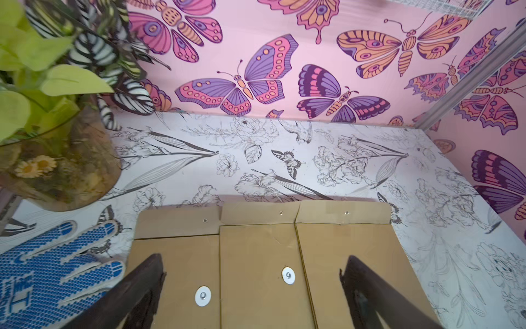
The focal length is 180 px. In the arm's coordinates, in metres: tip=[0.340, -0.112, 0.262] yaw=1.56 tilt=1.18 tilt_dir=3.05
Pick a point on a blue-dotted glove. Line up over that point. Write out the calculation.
Blue-dotted glove: at (53, 280)
Spot straight below the gripper: (222, 307)
Error right in the picture ≈ -0.241 m
Error up in the picture ≈ 0.025 m
Picture right, in the arm's axes = (cos(yaw), sin(yaw)) = (cos(1.56), sin(1.56)) = (0.011, 1.000)
Picture up, in the arm's axes = (-sin(yaw), cos(yaw)) = (-1.000, 0.011)
Move = error right × picture right + error up × picture up = -0.241 × (0.011, 1.000) + 0.025 × (-1.000, 0.011) = (-0.028, -0.241) m
Target = tip + move = (0.340, -0.112) + (-0.028, -0.241) = (0.312, -0.353) m
Length of the move = √((-0.028)² + (-0.241)²) = 0.243 m
Lined up already (within 0.02 m)? 0.243 ≥ 0.02, so no
